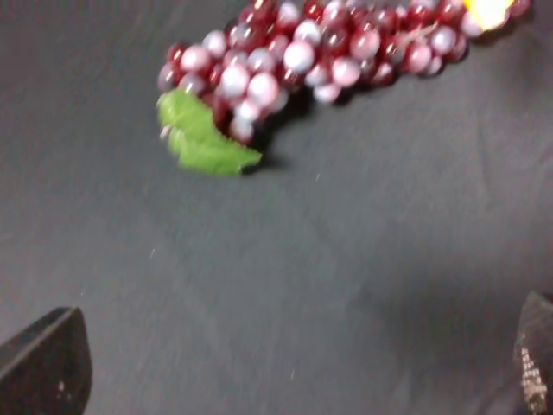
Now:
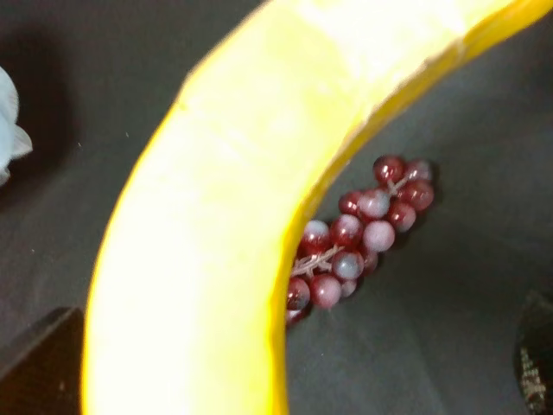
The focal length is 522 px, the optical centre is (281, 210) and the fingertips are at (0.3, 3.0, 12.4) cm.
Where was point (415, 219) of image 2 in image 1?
[505, 20]
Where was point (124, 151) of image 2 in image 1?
out of view
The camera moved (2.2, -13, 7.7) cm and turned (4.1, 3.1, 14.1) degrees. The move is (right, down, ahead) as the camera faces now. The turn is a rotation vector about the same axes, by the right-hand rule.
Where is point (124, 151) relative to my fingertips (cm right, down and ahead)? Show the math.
In image 1: out of view, so can't triangulate
Depth ≈ 32.1 cm
Right of the camera ≈ -9.5 cm
Down from the camera ≈ -3.6 cm
From the fingertips = (right, down, depth) - fingertips = (-9.5, -3.6, 32.1) - (0.3, 3.0, 12.4) = (-9.8, -6.6, 19.7) cm
Would the fingertips close on that exact spot? no
